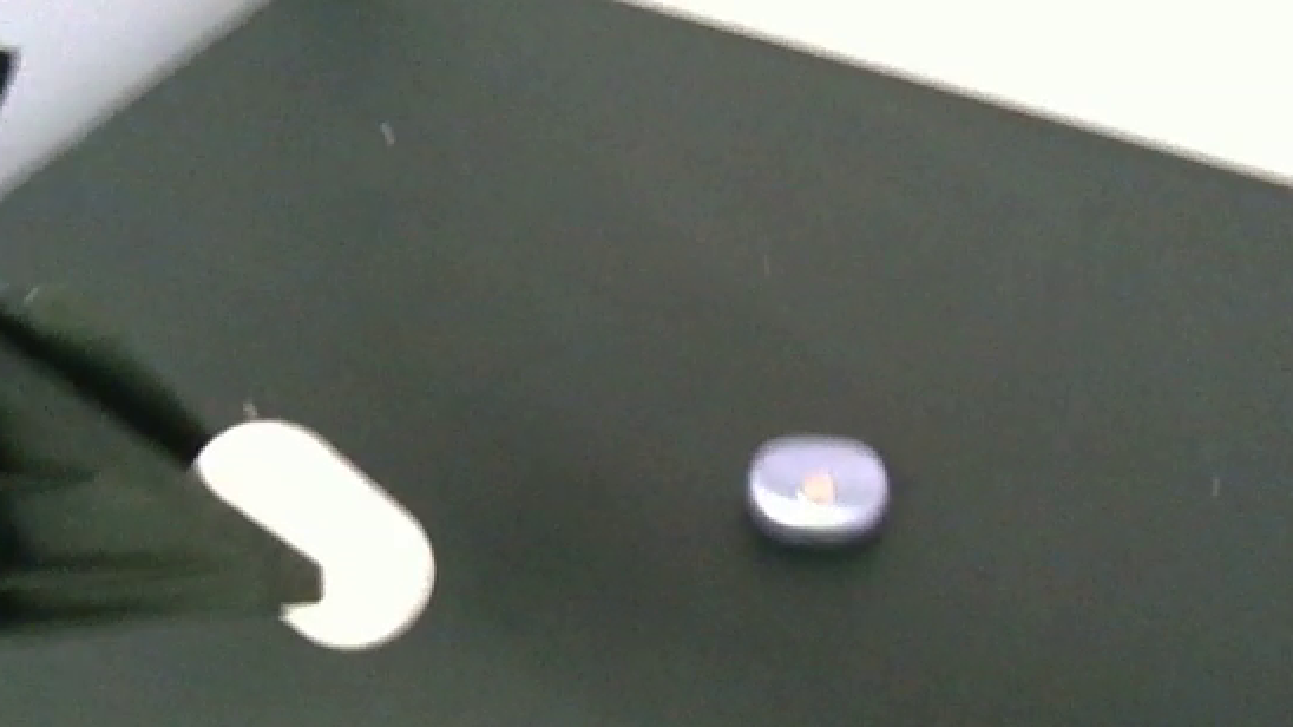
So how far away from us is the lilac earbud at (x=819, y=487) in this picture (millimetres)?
435 millimetres

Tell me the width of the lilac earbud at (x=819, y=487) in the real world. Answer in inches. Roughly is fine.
2 inches

